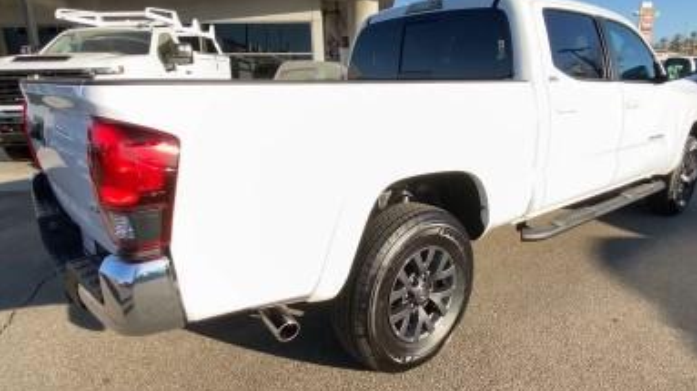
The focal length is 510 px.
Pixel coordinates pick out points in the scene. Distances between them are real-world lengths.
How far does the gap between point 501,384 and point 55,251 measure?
235 cm

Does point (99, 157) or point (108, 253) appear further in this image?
point (108, 253)

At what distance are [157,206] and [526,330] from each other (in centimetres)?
225

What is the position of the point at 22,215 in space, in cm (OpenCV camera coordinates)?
(-330, 21, 536)

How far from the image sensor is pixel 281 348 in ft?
9.44

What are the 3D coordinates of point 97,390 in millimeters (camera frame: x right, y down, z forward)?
(-1231, 962, 2564)

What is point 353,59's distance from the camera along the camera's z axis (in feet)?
13.8

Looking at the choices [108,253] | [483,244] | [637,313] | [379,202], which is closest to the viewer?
[108,253]

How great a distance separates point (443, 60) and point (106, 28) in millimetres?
7586

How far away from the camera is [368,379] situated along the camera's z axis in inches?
101

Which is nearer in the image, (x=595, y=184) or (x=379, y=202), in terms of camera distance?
(x=379, y=202)

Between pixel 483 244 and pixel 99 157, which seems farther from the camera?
pixel 483 244

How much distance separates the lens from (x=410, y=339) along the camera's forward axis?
2.60 metres

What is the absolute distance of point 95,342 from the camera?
117 inches

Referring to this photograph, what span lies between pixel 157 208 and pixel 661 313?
9.95ft

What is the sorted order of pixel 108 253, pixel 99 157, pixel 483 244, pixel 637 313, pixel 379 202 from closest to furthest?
pixel 99 157 < pixel 108 253 < pixel 379 202 < pixel 637 313 < pixel 483 244

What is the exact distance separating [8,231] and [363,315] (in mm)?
4067

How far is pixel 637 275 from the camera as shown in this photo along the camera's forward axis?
3.66 meters

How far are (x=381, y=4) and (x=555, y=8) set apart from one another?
1819 cm

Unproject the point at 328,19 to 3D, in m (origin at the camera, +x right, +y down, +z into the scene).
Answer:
(-0.74, -6.96, 20.24)

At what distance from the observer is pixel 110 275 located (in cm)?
182

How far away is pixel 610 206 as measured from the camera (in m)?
3.70

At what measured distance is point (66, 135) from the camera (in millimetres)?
2197
